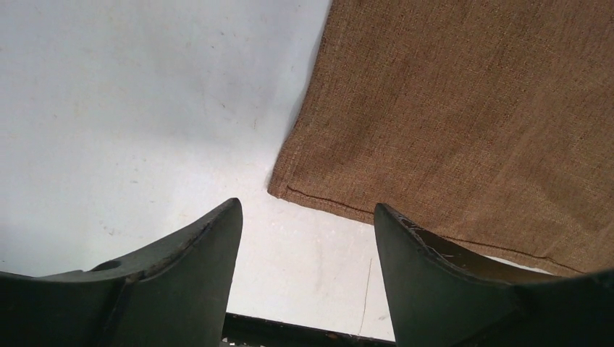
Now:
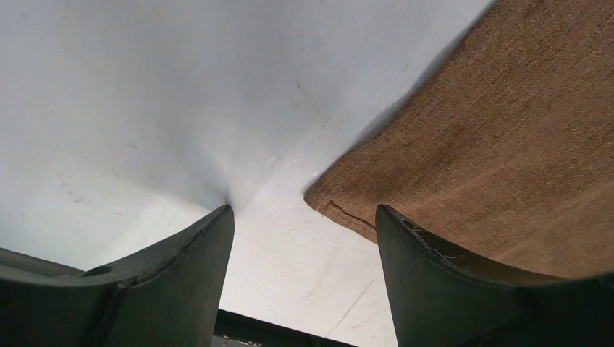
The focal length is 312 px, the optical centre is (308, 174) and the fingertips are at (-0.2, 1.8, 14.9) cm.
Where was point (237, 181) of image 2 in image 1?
[213, 190]
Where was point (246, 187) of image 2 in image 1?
[221, 193]
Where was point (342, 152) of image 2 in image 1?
[280, 145]
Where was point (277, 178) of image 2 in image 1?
[240, 179]
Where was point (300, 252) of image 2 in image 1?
[289, 242]
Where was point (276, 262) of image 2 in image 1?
[273, 256]
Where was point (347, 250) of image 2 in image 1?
[329, 231]
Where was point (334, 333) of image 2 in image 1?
[365, 328]
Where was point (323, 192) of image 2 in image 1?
[277, 180]
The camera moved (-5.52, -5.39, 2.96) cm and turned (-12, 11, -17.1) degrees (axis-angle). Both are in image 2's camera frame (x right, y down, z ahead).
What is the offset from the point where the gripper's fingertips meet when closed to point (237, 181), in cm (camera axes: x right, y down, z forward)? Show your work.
Match in image 1: (213, 190)
Lens distortion: small
Corrected for the turn = (213, 190) rotated by (12, -11, 17.1) degrees = (150, 82)
Shift in y = 82 - 181 = -99 px
Pixels from centre = 82 - 174 = -92 px
Depth = (focal length · move down - pixels from centre · move ahead) / shift = (312 · (-5.39) - (-92) · 2.96) / (-99) = (-1681.68 - (-272.32)) / (-99) = -1409.36 / (-99) = 14.2 cm
Right of the camera = (x - centre x) · depth / focal length = (237 - 308) · 14.2 / 312 = -3.2 cm
Down from the camera = (y - centre y) · depth / focal length = (181 - 174) · 14.2 / 312 = 0.3 cm
From the fingertips = (right, down, depth) - fingertips = (-3.2, 0.3, 14.2) - (-0.2, 1.8, 14.9) = (-3.0, -1.5, -0.7) cm
Would closing now pinch that exact spot? maybe
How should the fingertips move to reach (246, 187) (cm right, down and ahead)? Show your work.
Match in image 1: (221, 193)
Lens distortion: small
Corrected for the turn = (221, 193) rotated by (12, -11, 17.1) degrees = (158, 88)
Shift in y = 88 - 187 = -99 px
Pixels from centre = 88 - 174 = -86 px
Depth = (focal length · move down - pixels from centre · move ahead) / shift = (312 · (-5.39) - (-86) · 2.96) / (-99) = (-1681.68 - (-254.56)) / (-99) = -1427.12 / (-99) = 14.4 cm
Right of the camera = (x - centre x) · depth / focal length = (246 - 308) · 14.4 / 312 = -2.9 cm
Down from the camera = (y - centre y) · depth / focal length = (187 - 174) · 14.4 / 312 = 0.6 cm
From the fingertips = (right, down, depth) - fingertips = (-2.9, 0.6, 14.4) - (-0.2, 1.8, 14.9) = (-2.7, -1.2, -0.5) cm
Would closing now pinch that exact spot? maybe
